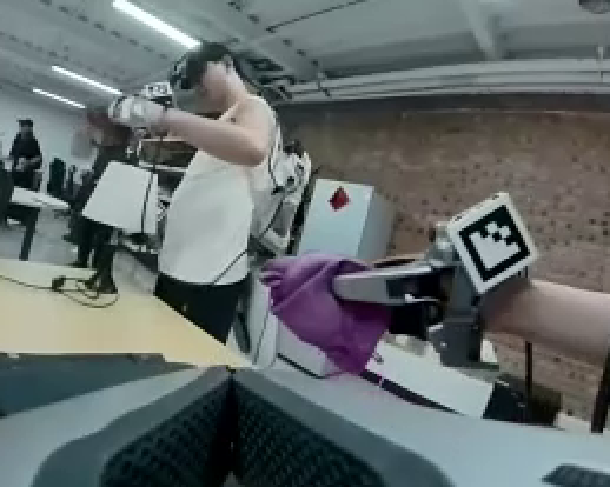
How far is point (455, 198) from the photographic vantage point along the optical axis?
9.437ft

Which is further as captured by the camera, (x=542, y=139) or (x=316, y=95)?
(x=316, y=95)

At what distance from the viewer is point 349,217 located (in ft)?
8.974

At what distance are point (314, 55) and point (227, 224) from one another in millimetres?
3108

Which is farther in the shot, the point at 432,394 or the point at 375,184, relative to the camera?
the point at 375,184

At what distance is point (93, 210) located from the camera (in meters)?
0.819

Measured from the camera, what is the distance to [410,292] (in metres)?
0.345

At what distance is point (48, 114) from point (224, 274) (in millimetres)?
5521

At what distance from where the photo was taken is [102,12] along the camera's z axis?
303.9cm

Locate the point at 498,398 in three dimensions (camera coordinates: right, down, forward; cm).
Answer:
(123.4, 98.3, 214.5)

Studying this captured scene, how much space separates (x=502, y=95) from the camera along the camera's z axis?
8.871ft

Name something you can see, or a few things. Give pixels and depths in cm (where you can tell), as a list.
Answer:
- cloth (319, 314): 38.1 cm
- backpack (64, 384)

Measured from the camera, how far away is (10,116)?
4040 millimetres

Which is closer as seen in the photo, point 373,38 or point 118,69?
point 373,38

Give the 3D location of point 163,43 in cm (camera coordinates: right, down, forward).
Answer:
(-167.3, -247.6, 370.7)

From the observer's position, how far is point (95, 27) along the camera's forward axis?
3350 millimetres

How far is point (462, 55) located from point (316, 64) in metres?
1.547

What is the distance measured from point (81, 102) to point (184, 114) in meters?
5.554
